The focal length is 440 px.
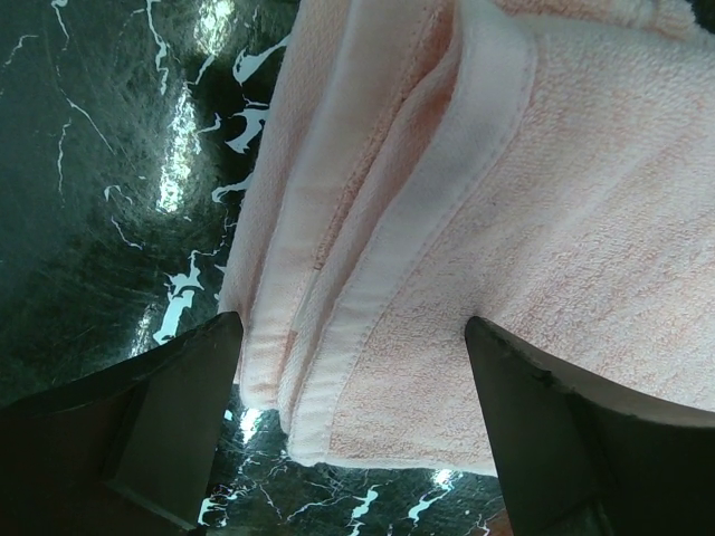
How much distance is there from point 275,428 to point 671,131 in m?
0.18

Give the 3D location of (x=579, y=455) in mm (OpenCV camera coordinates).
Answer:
(38, 32, 75)

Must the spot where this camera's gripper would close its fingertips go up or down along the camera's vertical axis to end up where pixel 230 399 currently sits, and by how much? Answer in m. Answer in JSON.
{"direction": "down", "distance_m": 0.036}

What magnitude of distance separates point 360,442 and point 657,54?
0.16 m

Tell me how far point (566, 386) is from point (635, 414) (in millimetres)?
18

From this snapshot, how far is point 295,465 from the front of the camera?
0.714 ft

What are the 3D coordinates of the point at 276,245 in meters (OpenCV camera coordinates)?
(-0.025, -0.008, 0.131)

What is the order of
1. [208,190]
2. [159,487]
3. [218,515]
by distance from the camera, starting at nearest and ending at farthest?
[159,487] → [208,190] → [218,515]

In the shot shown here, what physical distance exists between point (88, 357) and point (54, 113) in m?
0.09

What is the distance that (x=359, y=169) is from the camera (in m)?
0.12

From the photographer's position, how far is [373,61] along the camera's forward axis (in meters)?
0.11

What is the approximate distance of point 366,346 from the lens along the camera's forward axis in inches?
5.63

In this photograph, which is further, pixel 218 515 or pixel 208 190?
pixel 218 515

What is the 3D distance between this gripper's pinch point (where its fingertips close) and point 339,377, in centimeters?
1.8

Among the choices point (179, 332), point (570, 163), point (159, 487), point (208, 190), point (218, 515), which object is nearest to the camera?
point (159, 487)

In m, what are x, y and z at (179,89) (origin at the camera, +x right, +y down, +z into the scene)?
(-0.050, -0.050, 0.119)

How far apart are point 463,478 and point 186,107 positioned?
223mm

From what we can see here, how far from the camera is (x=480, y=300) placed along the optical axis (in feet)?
0.46

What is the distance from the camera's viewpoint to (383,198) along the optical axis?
4.61 inches

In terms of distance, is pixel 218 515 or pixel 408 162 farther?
pixel 218 515

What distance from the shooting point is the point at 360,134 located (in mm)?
115

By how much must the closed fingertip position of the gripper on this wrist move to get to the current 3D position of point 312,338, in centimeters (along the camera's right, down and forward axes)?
(-1.4, 0.3, -0.5)

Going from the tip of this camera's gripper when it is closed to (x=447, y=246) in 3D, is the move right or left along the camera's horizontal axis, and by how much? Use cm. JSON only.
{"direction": "right", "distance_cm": 2.7}

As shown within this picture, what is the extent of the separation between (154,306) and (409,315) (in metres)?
0.09

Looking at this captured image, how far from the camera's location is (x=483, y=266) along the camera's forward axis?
0.428ft

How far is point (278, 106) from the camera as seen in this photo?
0.381 ft

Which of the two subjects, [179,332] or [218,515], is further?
[218,515]
